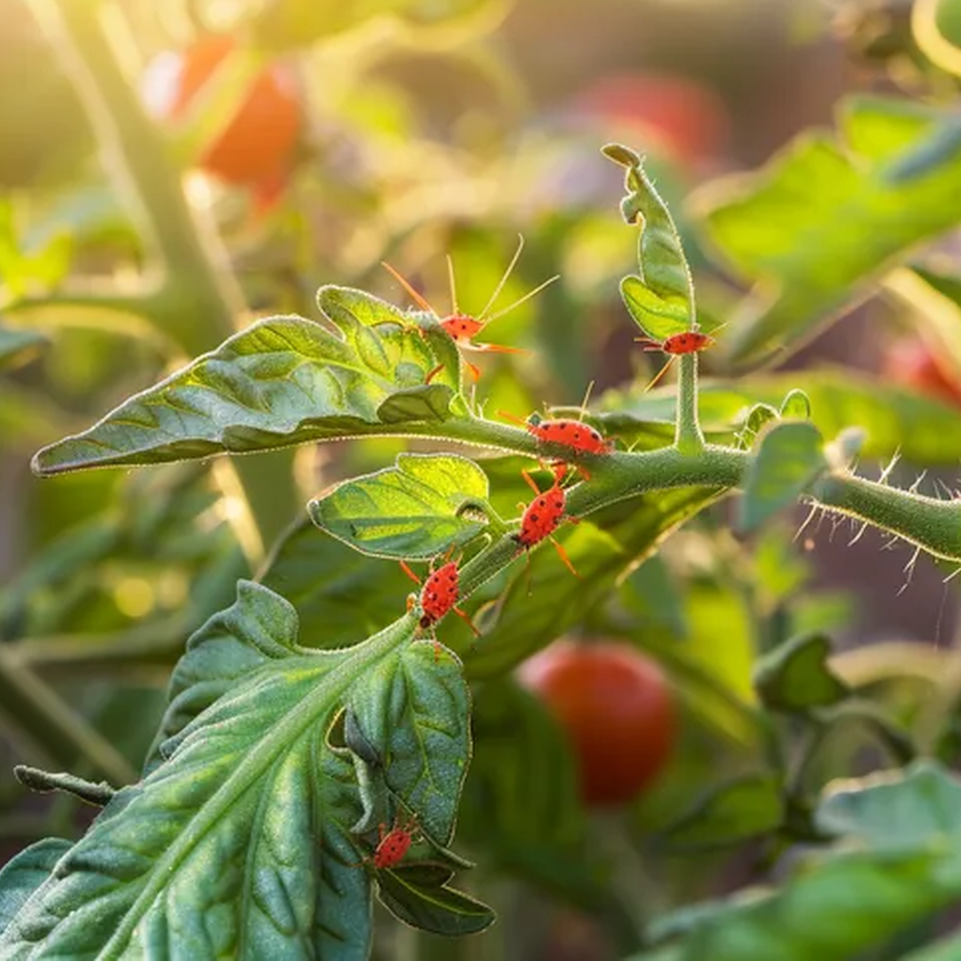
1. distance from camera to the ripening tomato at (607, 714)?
29.2 inches
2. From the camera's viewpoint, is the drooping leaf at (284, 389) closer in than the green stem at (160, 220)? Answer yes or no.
Yes
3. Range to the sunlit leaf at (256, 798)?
15.4 inches
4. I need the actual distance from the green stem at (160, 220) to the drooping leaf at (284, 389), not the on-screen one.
8.8 inches
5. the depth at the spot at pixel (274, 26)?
24.3 inches
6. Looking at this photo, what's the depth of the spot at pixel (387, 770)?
15.2 inches
